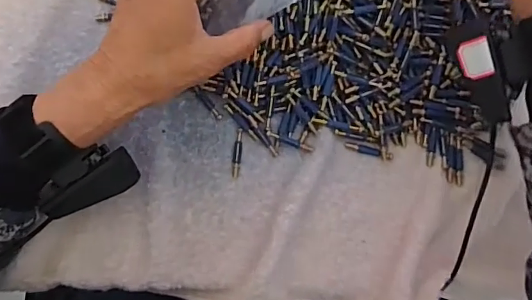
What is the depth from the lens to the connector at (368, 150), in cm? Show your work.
Edge pixels: (344, 147), (393, 155)
Real size across the line of sight ≈ 4.1 cm
Size in the image = √((393 - 344)² + (155 - 147)²) = 50 px
Focal length ≈ 470 px
Distance from the camera = focal length × real size / size in the image = 470 × 4.1 / 50 = 38.5 cm
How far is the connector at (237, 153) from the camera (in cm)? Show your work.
Edge pixels: (239, 129), (234, 178)
Real size across the line of sight ≈ 4.1 cm
Size in the image = √((239 - 234)² + (178 - 129)²) = 49 px
Distance from the camera = focal length × real size / size in the image = 470 × 4.1 / 49 = 39.3 cm
